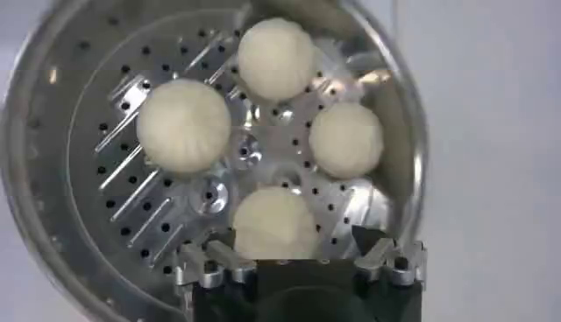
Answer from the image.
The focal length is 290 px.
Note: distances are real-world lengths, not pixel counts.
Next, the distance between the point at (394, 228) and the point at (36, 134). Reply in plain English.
The point at (394, 228) and the point at (36, 134) sit about 26.6 centimetres from each other.
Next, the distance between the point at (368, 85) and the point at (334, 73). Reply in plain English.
The point at (368, 85) and the point at (334, 73) sit about 3.8 centimetres from each other.
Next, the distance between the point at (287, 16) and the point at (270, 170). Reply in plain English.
The point at (287, 16) and the point at (270, 170) sit about 14.8 centimetres from each other.
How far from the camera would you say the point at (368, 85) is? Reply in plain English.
The picture puts the point at (368, 85) at a depth of 28.2 centimetres.
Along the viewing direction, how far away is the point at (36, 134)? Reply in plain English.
Looking through the camera, the point at (36, 134) is about 17.7 centimetres away.
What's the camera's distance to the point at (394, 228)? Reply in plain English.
Relative to the camera, the point at (394, 228) sits at a depth of 23.9 centimetres.
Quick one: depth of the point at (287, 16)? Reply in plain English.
The camera depth at the point at (287, 16) is 27.3 centimetres.
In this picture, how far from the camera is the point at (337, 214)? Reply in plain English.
Measured from the camera, the point at (337, 214) is 28.3 centimetres away.
